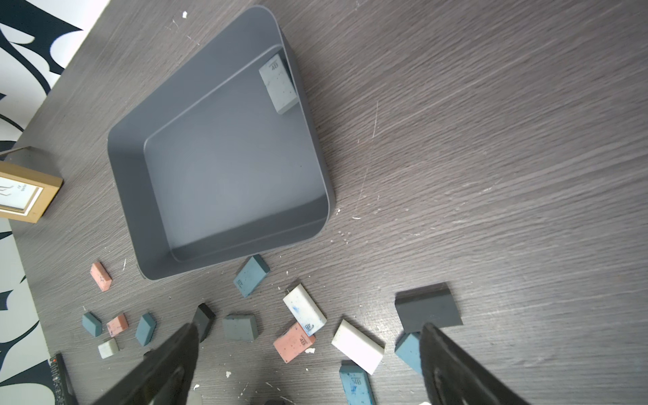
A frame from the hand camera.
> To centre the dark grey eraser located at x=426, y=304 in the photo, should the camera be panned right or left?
Right
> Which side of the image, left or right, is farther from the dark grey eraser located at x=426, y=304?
Left
